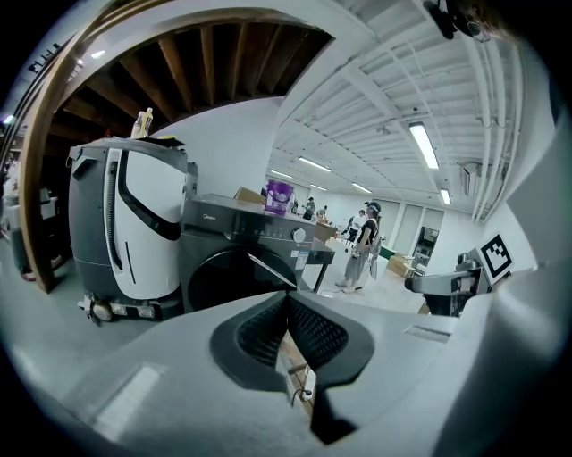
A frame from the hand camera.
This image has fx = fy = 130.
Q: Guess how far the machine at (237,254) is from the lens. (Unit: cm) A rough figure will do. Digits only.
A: 50
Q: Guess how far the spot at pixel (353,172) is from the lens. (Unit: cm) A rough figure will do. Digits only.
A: 419
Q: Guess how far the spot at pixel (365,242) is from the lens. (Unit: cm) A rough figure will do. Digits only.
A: 196
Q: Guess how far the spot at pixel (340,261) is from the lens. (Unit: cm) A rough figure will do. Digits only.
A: 294
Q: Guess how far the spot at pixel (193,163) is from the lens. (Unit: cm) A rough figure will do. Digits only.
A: 119
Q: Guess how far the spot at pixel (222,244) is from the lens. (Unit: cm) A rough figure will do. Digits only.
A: 50
